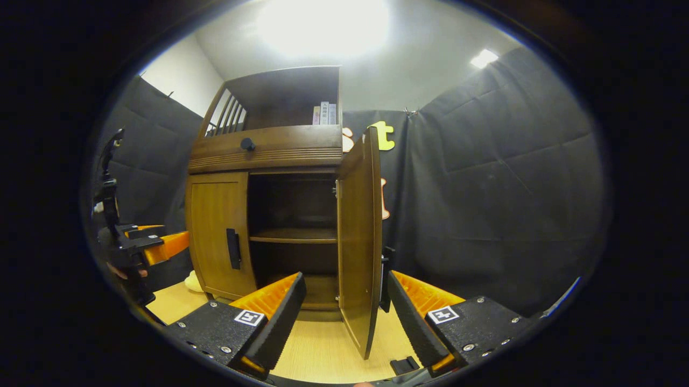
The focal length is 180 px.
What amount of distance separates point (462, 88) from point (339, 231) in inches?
40.84

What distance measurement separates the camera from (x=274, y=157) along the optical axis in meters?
0.467

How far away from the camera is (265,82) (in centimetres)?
61.1

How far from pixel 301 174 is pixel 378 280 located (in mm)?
420

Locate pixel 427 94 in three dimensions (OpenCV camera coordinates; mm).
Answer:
(725, -1036, 1141)

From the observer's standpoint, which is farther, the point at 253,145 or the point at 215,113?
the point at 215,113

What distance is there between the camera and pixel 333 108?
2.498 ft

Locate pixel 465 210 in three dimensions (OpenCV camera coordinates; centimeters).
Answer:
(54.3, 6.9, 64.2)

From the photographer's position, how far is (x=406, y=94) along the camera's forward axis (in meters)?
1.260

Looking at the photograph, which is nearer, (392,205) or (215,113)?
(215,113)

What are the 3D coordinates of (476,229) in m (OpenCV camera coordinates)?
(0.558, 0.157, 0.573)

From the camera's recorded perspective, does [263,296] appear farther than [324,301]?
No

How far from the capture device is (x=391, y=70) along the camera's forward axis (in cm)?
108.8

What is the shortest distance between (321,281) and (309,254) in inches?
7.88

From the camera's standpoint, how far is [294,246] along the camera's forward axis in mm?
896

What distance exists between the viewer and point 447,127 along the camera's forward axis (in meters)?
0.763

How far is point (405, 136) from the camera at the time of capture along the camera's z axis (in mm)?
1167

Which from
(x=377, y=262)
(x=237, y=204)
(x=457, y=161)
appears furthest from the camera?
(x=457, y=161)

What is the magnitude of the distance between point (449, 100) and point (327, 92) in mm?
703

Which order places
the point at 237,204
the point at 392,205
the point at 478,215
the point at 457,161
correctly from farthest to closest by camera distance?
the point at 392,205 → the point at 457,161 → the point at 478,215 → the point at 237,204

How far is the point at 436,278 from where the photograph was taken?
72.0cm

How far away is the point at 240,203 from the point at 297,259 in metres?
0.586

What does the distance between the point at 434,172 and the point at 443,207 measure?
226mm
